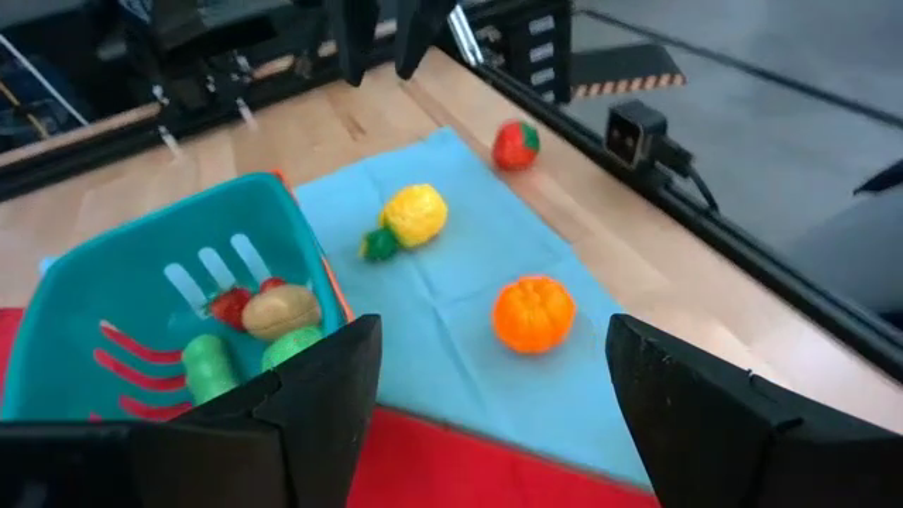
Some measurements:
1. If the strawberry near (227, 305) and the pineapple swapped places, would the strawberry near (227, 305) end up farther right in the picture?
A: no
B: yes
B: yes
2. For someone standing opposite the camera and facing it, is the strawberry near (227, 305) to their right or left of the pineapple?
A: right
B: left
A: right
